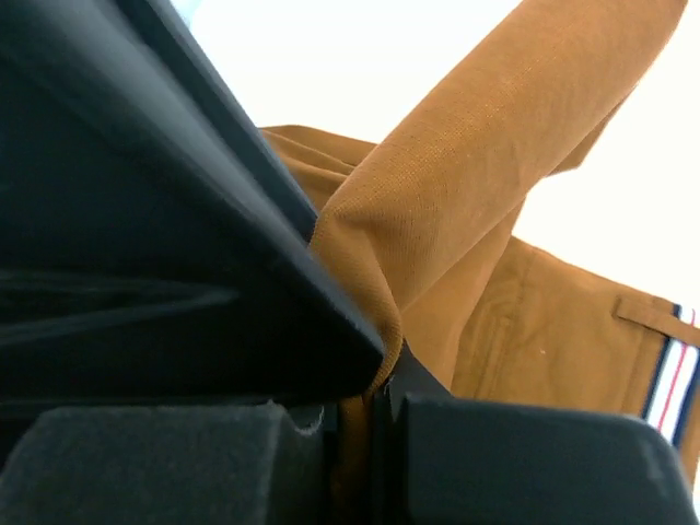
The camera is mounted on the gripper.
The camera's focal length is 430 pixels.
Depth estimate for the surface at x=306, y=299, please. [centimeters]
Approximately 6.0 centimeters.
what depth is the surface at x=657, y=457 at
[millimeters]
32 millimeters, roughly.
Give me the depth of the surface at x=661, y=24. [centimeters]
The depth is 11.6 centimeters.
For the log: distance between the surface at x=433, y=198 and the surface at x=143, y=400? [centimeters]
The distance is about 6.4 centimeters.
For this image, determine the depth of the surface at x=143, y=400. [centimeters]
I'd say 6.5 centimeters.
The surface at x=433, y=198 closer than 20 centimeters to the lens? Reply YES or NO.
YES
